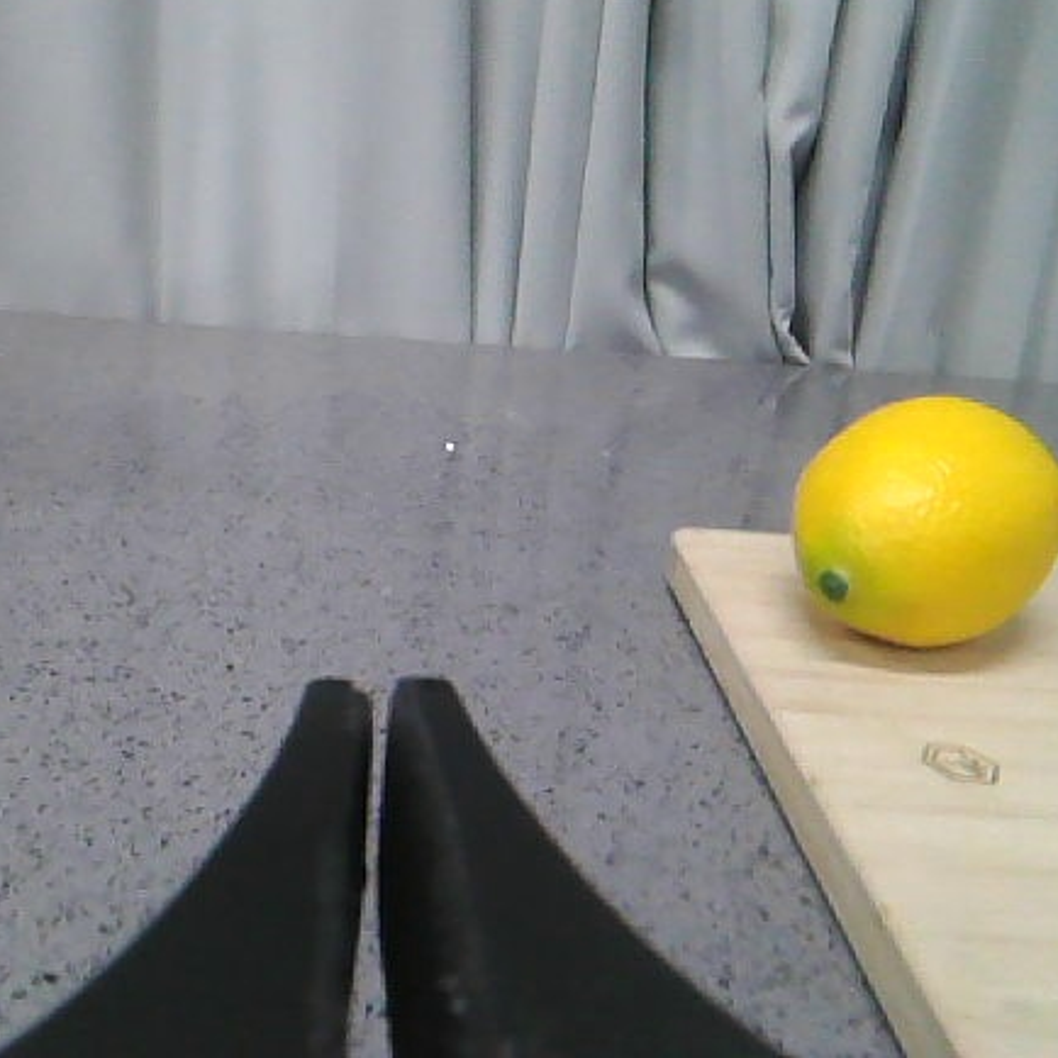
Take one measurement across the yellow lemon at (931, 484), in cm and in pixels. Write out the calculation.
Actual span ~ 7.3 cm
Endpoints: (931, 396), (931, 647)
Span in the image = 647 - 396 = 251 px
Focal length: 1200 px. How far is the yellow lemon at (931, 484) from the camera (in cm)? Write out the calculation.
Distance from the camera = focal length * actual span / span in the image = 1200 * 7.3 / 251 = 34.9 cm
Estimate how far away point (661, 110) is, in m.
0.704
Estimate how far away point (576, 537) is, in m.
0.455
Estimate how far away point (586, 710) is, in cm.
33.7
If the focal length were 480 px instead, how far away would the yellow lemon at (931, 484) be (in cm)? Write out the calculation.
Distance from the camera = focal length * actual span / span in the image = 480 * 7.3 / 251 = 14.0 cm
